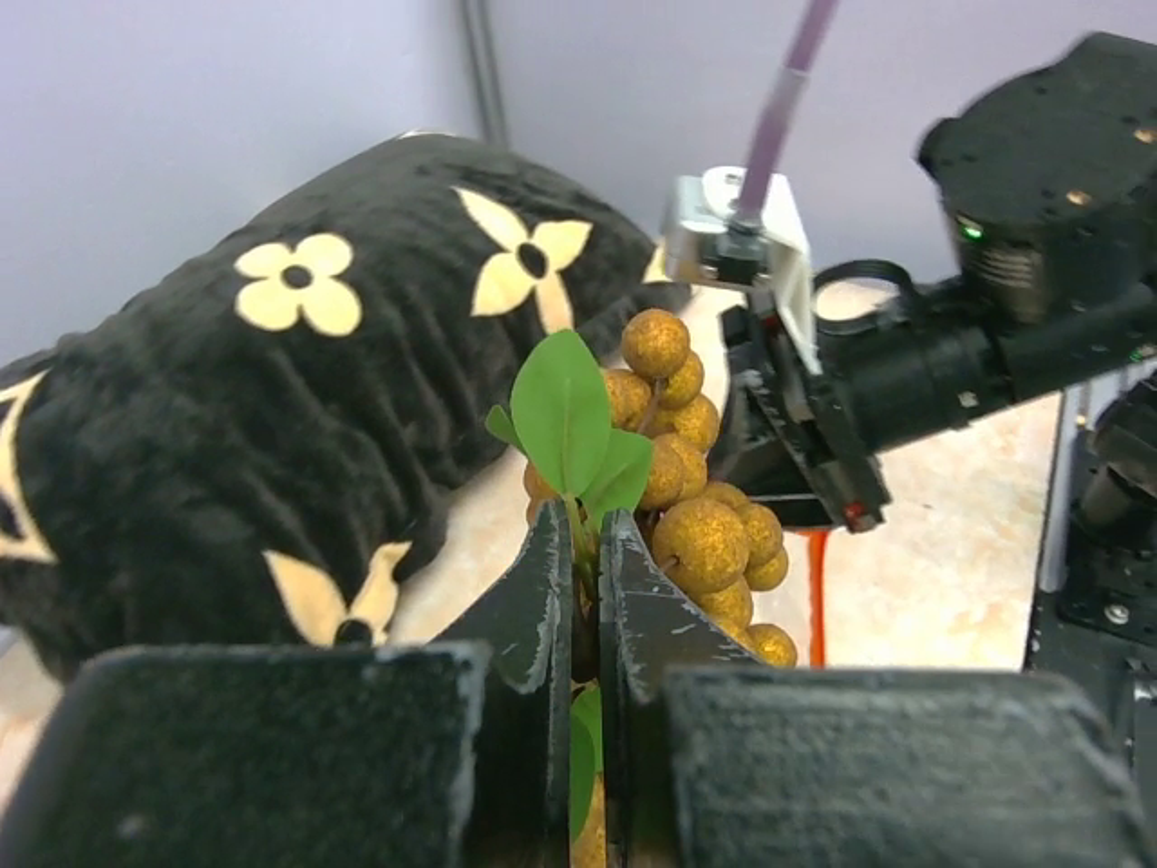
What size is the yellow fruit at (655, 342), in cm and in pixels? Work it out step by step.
Real size ≈ 1.9 cm
Opposite edges: (630, 368), (679, 320)
Apparent size = √((679 - 630)² + (368 - 320)²) = 69 px
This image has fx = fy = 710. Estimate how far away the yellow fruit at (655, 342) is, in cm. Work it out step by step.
Depth = focal length · real size / apparent size = 710 · 1.9 / 69 = 19.6 cm
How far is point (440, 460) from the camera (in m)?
0.566
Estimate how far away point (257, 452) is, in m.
0.452
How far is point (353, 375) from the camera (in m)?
0.501
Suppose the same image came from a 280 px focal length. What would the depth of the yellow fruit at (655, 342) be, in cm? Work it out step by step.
Depth = focal length · real size / apparent size = 280 · 1.9 / 69 = 7.7 cm
